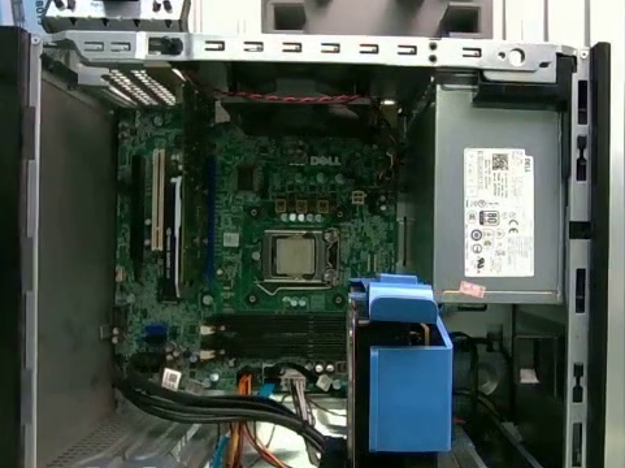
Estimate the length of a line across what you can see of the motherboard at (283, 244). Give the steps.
True span ≈ 24.0 cm
Opposite edges: (117, 240), (395, 248)
Apparent span = √((395 - 117)² + (248 - 240)²) = 278 px
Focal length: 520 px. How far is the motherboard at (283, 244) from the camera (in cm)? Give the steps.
Distance = focal length × true span / apparent span = 520 × 24.0 / 278 = 44.9 cm
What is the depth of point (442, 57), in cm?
29.5
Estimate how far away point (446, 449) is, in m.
0.12
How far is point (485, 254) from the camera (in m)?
0.31
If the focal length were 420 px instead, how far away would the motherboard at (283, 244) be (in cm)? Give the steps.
Distance = focal length × true span / apparent span = 420 × 24.0 / 278 = 36.3 cm
